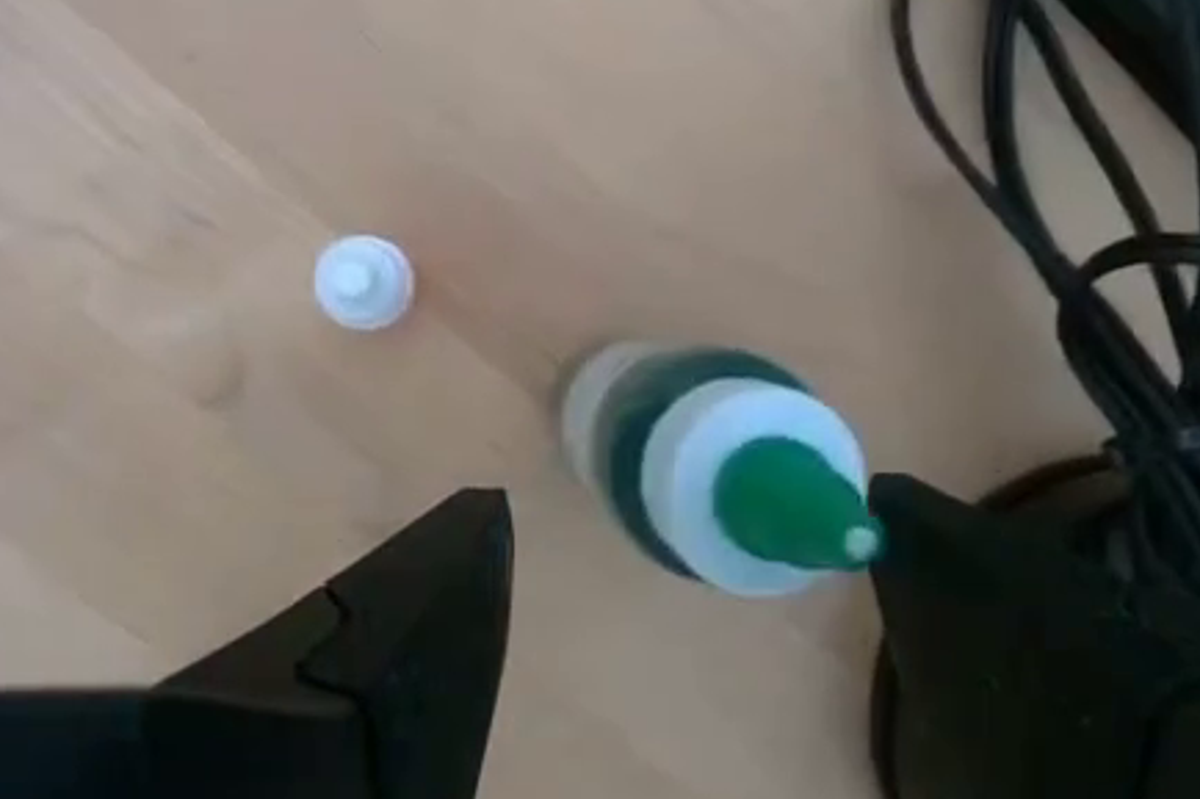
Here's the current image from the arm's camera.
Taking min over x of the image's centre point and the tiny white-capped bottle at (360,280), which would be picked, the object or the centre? the object
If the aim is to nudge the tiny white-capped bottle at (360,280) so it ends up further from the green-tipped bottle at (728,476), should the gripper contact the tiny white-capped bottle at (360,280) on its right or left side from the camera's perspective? right
